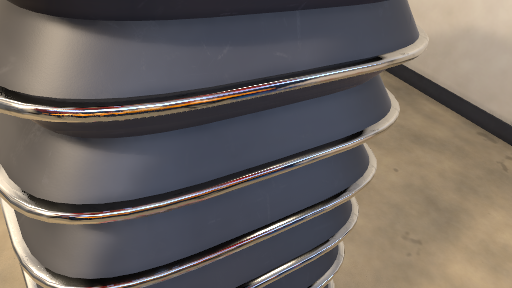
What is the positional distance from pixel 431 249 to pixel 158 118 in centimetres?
143.2

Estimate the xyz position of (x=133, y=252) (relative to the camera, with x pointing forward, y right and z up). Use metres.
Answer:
(0.266, -0.081, -0.071)

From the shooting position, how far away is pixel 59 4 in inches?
6.75

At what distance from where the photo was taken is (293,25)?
23.5cm

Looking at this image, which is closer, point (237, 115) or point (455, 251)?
point (237, 115)

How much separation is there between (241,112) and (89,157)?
92 millimetres

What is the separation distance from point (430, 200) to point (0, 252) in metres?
1.519

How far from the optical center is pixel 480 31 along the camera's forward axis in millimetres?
2074

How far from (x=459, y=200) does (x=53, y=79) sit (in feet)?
5.784

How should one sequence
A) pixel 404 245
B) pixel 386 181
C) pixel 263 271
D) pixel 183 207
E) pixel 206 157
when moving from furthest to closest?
pixel 386 181 → pixel 404 245 → pixel 263 271 → pixel 183 207 → pixel 206 157

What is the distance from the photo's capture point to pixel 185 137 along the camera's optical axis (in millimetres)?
241

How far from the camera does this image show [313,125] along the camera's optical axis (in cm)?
29.3

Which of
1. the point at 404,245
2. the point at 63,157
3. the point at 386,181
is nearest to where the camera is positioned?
the point at 63,157

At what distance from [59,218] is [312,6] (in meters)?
0.185

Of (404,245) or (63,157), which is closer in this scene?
(63,157)

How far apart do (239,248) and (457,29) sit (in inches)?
89.53

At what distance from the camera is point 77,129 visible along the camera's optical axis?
0.676 feet

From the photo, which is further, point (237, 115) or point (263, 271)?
point (263, 271)

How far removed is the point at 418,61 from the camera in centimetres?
240.7

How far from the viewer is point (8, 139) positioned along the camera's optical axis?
237 mm

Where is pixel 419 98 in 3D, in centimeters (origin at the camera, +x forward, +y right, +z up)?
(235.6, 95.4, 26.5)

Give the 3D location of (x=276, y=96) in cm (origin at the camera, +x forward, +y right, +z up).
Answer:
(25.1, 1.3, 2.9)

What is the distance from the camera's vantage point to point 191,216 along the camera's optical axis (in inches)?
11.16
